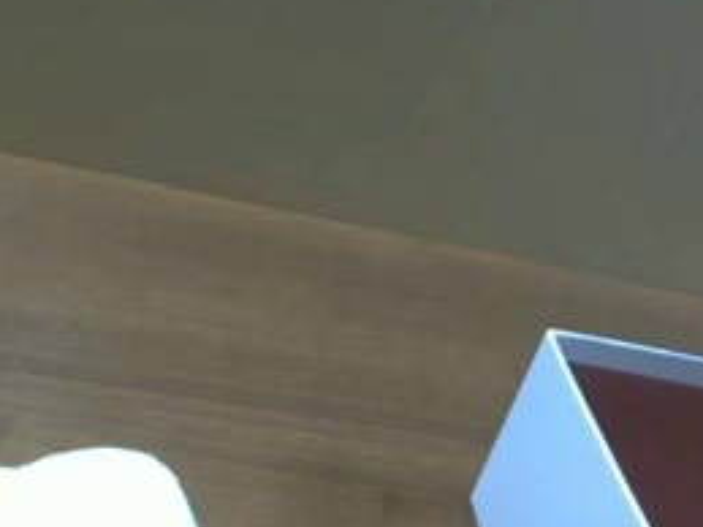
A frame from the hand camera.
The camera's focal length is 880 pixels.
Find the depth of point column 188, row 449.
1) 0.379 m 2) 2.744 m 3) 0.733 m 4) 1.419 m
1
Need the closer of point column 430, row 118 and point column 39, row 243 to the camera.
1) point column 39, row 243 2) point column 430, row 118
1
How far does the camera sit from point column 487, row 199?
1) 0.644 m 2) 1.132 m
1
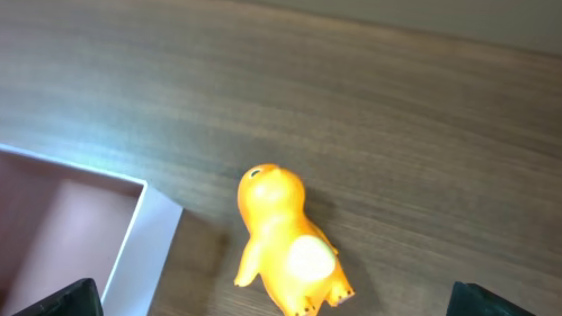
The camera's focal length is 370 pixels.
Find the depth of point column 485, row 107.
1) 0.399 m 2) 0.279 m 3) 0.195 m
1
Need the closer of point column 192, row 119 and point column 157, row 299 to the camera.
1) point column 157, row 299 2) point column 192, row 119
1
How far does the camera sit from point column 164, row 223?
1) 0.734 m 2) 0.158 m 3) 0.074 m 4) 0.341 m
4
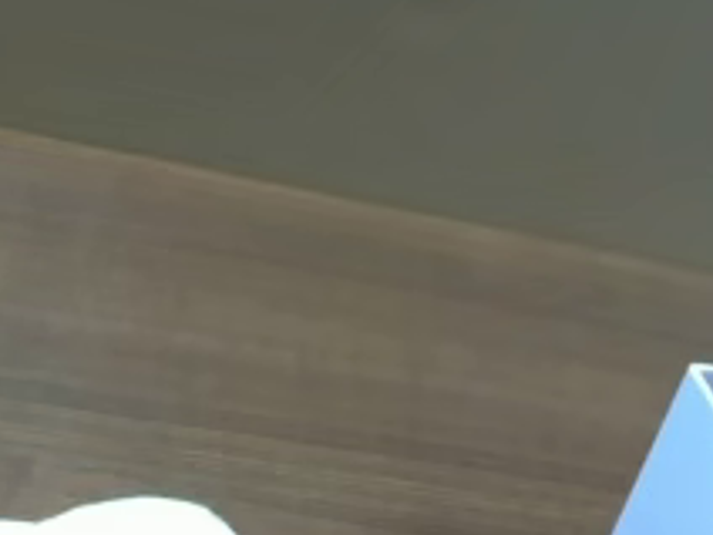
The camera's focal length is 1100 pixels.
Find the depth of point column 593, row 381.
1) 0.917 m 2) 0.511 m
2
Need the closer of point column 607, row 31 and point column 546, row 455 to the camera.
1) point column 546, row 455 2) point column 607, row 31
1
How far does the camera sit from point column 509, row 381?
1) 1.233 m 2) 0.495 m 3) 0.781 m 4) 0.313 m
2
